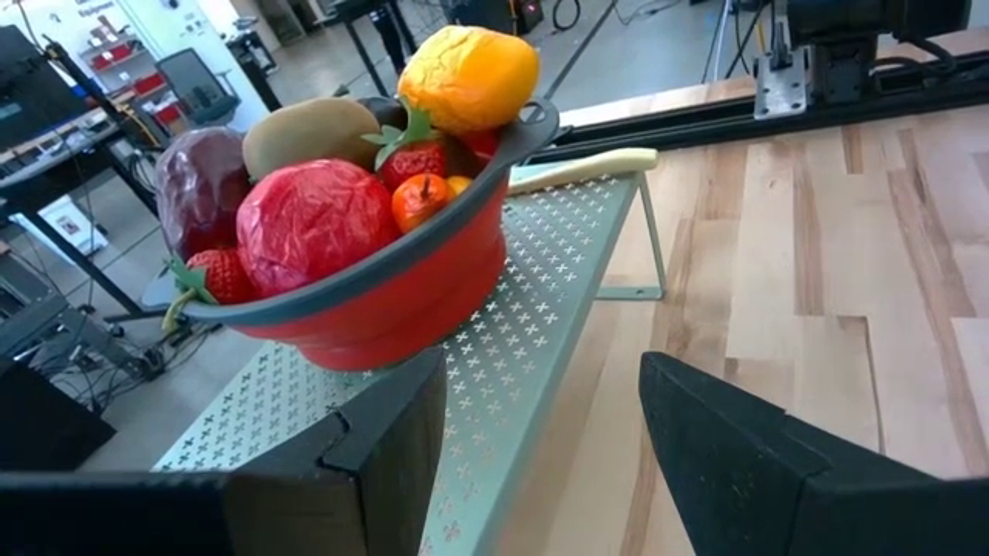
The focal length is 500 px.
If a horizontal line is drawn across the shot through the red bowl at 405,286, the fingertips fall below it.
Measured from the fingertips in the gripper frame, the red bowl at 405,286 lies 5.1 cm left, 2.1 cm down and 10.9 cm forward.
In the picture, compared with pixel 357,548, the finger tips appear higher.
